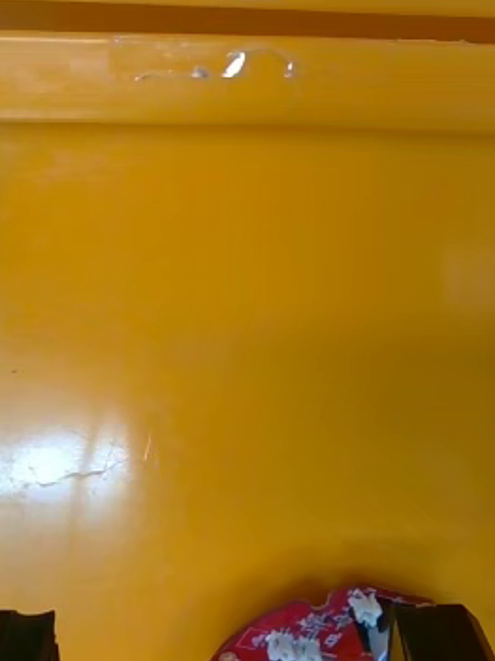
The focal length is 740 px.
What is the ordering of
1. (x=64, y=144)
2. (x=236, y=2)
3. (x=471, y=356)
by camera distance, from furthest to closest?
(x=471, y=356)
(x=64, y=144)
(x=236, y=2)

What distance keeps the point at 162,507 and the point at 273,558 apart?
4.3 cm

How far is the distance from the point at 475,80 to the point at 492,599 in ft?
0.684

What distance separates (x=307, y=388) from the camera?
0.227 m

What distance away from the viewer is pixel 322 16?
0.118 meters

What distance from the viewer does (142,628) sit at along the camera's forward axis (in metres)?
0.271

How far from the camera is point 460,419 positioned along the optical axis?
23.4 cm

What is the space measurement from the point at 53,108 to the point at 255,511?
16.2 centimetres

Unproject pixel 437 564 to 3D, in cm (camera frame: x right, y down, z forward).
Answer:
(6.6, 8.0, 26.2)

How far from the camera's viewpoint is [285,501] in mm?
247

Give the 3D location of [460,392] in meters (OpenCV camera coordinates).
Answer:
(0.065, 0.019, 0.230)

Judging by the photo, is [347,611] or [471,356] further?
[347,611]

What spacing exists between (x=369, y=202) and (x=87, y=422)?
0.108 meters

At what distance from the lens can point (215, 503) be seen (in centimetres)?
24.6

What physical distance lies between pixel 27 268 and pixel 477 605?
0.646 feet

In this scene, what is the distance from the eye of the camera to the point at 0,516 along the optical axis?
0.805 feet

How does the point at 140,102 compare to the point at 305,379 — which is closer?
the point at 140,102

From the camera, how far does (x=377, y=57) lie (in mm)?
121

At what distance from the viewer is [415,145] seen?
194mm

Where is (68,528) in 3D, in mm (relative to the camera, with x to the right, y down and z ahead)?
(-59, 65, 248)

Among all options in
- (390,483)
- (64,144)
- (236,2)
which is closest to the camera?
(236,2)

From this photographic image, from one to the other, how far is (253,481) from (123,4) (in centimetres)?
16.3

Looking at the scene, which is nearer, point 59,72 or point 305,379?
point 59,72
